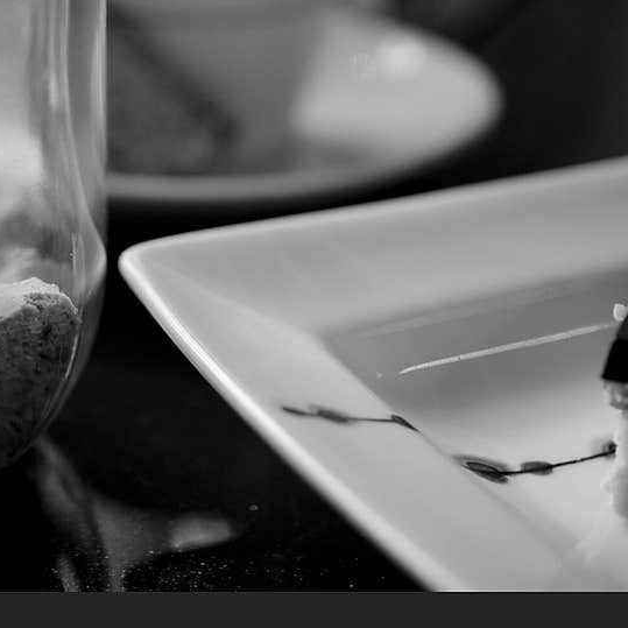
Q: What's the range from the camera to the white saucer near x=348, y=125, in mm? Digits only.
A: 599
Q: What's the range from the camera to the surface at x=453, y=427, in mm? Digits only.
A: 375
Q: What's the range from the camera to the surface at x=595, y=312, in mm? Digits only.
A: 410
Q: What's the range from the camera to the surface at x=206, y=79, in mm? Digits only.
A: 537
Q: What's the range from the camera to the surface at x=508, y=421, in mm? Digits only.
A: 381
